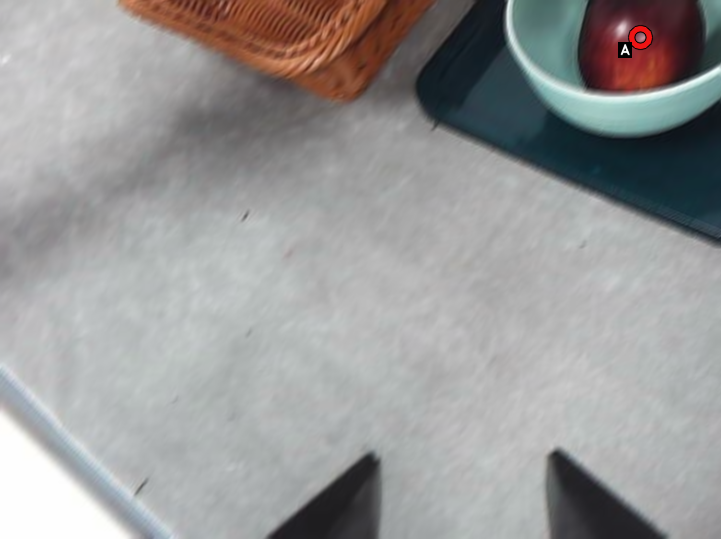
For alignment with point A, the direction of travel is right.
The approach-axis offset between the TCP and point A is 22 cm.
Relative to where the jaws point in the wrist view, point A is 8 cm up.
